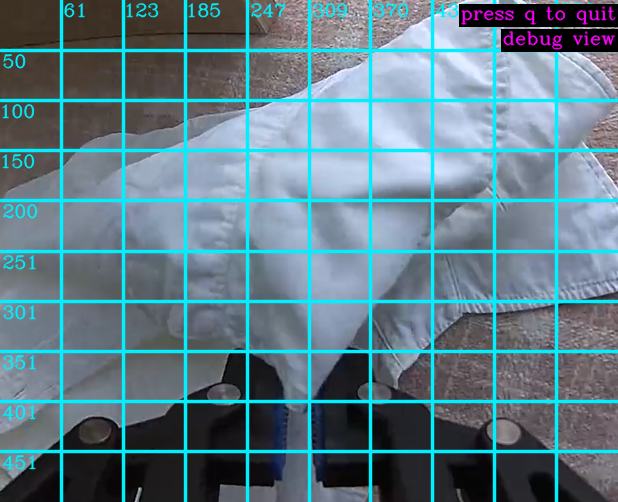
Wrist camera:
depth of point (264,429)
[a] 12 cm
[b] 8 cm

[b]

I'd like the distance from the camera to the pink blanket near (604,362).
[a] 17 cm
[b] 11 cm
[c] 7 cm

[b]

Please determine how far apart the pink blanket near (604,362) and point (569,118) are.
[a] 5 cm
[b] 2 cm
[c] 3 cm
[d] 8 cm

[d]

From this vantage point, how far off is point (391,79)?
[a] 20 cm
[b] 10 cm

[b]

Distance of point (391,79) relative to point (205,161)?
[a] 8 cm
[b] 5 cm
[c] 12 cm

[b]

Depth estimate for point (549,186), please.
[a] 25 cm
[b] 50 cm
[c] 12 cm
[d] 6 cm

[c]

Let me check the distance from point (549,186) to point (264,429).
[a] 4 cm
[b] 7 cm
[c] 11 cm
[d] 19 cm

[c]

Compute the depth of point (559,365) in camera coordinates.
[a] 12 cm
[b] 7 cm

[a]

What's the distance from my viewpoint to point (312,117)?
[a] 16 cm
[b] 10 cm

[b]

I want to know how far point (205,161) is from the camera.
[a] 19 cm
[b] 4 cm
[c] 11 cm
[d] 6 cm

[c]

